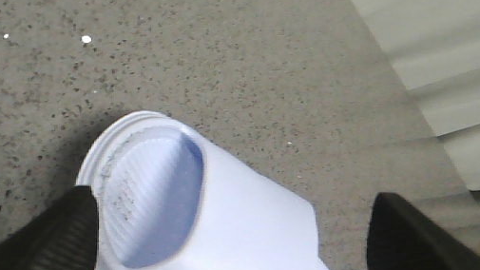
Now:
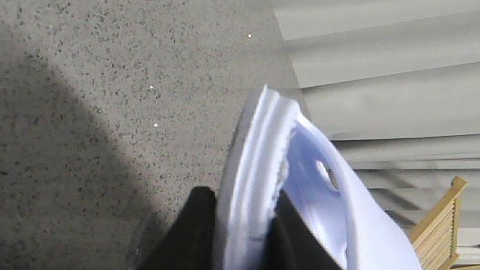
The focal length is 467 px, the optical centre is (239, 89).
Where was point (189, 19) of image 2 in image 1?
[311, 81]
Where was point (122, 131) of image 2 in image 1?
hidden
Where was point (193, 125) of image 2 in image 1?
[332, 176]
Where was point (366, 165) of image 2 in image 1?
out of view
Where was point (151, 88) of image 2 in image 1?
[289, 144]
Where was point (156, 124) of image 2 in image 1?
[298, 175]
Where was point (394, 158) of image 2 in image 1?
out of view
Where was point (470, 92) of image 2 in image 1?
out of view
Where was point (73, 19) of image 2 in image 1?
[221, 92]
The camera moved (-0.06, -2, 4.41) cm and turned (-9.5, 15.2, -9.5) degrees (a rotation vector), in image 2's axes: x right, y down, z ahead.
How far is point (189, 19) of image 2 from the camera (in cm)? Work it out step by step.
Match in image 1: (311, 81)
Lens distortion: small
With the camera's turn undone = (311, 81) rotated by (9.5, -15.2, 9.5) degrees = (194, 5)
Parallax in y = 5 - 19 = -14 px
Pixels from centre = 5 - 89 = -84 px
Depth = (focal length * move down - pixels from centre * move ahead) / parallax = (467 * (-2) - (-84) * 4.41) / (-14) = (-934 - (-370.44)) / (-14) = -563.56 / (-14) = 40.3 cm
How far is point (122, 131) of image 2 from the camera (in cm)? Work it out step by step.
Match in image 1: hidden, so can't triangulate
Depth by eye ≈ 29.5 cm
